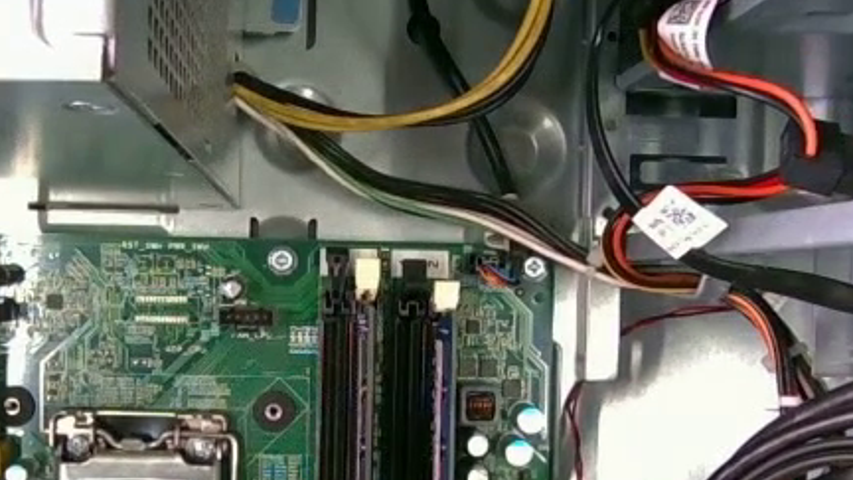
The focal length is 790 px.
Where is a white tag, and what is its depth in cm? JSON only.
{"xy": [674, 220], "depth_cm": 15.5}
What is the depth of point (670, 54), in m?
0.176
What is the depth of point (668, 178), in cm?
23.2
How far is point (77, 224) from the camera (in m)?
0.230
